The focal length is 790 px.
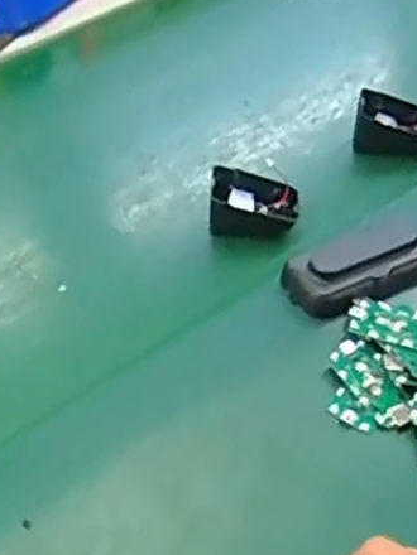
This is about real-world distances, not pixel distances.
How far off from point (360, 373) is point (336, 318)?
52 mm

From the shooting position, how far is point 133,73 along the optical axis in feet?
2.984

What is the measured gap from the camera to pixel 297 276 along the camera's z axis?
0.548 meters

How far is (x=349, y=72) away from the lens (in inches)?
30.74

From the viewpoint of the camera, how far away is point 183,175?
677mm

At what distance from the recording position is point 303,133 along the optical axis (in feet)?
2.338

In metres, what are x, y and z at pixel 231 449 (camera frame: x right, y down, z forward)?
(0.015, 0.106, 0.477)

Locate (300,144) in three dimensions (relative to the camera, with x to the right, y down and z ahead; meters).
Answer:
(0.079, -0.115, 0.701)

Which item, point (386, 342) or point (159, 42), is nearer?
point (386, 342)

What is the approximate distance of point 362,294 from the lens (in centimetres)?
55.4

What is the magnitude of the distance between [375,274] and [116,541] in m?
0.257

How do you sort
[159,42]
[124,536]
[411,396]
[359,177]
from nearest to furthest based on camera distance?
1. [124,536]
2. [411,396]
3. [359,177]
4. [159,42]

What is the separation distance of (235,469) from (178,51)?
0.598m

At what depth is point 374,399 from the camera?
49.5cm

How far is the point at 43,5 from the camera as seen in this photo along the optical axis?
0.870m

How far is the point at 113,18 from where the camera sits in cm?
86.3

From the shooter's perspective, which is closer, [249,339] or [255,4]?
[249,339]

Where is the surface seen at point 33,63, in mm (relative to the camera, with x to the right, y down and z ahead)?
(-180, -219, 823)

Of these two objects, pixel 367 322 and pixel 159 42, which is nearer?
pixel 367 322

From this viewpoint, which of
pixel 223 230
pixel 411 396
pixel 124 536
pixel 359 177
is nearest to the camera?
pixel 124 536

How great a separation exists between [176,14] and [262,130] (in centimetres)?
26.7

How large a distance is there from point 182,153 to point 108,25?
24.6 cm

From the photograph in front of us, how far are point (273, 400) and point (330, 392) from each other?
3.6 cm
